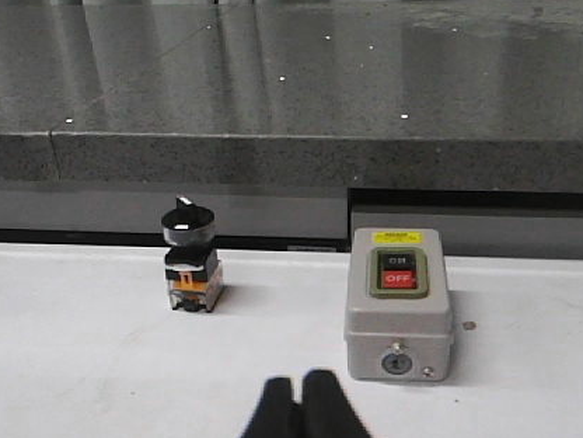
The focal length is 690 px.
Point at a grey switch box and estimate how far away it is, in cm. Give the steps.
Position in the image: (400, 334)
Edge pixels: (347, 303), (450, 306)
Size in the image = sqrt((450 - 347)^2 + (306 - 303)^2) = 103 px
Physical size ≈ 5.6 cm
Depth = focal length * physical size / size in the image = 690 * 5.6 / 103 = 37.5 cm
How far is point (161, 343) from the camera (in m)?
0.441
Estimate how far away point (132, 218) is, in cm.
55.4
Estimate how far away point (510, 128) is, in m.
0.489
